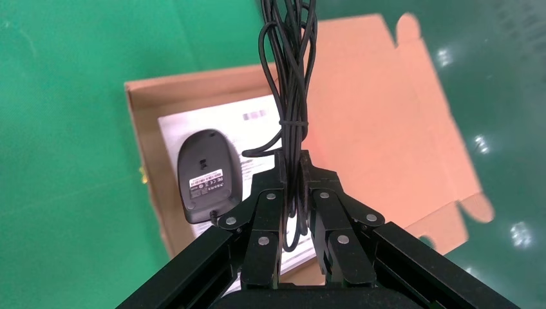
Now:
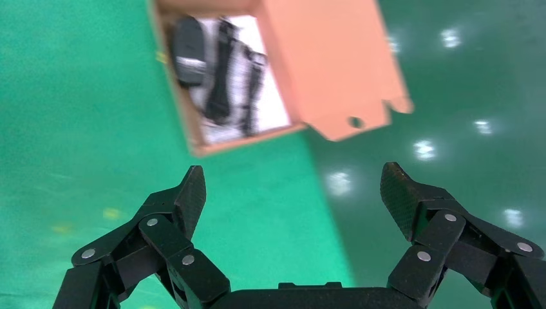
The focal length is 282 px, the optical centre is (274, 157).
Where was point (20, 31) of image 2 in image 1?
out of view
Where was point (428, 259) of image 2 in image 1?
on the gripper
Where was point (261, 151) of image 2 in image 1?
hidden
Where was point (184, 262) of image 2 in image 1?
on the gripper
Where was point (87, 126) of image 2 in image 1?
out of view
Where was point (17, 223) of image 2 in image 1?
out of view
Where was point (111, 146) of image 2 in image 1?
out of view
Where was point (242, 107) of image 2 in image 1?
hidden
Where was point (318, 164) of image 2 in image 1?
hidden
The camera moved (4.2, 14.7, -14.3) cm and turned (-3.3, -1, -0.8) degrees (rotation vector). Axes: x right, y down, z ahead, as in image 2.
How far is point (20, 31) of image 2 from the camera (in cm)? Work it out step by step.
In image 1: out of view, so can't triangulate
Depth by eye: about 36.0 cm
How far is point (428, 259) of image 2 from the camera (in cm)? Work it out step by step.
In image 1: it moves with the camera, so can't triangulate
Depth by eye: about 7.9 cm
